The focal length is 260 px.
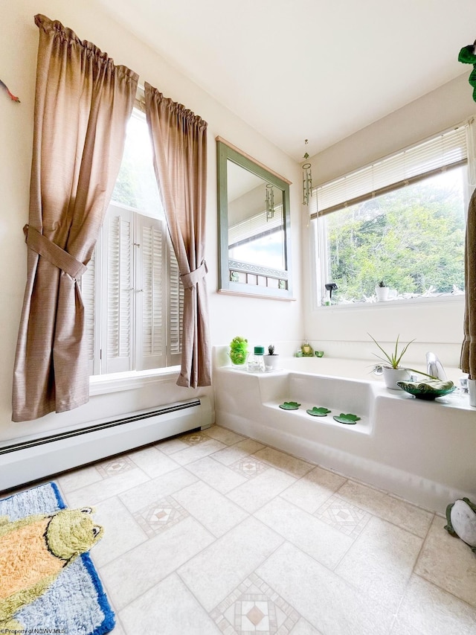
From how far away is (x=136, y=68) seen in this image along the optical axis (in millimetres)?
1740

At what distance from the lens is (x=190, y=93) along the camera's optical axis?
204 centimetres

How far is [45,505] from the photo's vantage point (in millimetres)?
1127

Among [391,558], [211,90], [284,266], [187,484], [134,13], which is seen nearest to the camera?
[391,558]

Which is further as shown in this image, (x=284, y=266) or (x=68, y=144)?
(x=284, y=266)

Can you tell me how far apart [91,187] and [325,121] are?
2.26 m

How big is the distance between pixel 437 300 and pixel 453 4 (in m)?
1.86

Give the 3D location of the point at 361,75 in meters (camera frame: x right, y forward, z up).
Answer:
(0.97, 2.00, 1.89)

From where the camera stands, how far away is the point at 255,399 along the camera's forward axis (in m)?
1.80

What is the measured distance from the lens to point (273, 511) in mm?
1095

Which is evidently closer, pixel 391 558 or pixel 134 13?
pixel 391 558

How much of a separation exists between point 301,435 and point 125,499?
0.98 meters

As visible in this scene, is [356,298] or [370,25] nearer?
[370,25]

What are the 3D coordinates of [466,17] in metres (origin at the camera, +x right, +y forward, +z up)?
(1.46, 1.63, 1.91)

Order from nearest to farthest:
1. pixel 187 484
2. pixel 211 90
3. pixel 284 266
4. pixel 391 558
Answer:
pixel 391 558 < pixel 187 484 < pixel 211 90 < pixel 284 266

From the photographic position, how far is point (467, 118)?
6.39 ft

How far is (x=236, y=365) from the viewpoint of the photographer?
2.13 metres

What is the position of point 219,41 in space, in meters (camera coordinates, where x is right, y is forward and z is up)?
(-0.13, 1.77, 1.90)

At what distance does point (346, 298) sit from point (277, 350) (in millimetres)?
910

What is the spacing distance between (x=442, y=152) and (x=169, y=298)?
2473mm

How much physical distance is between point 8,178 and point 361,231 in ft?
8.99

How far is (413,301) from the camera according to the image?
7.09 ft

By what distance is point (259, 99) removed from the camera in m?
2.21
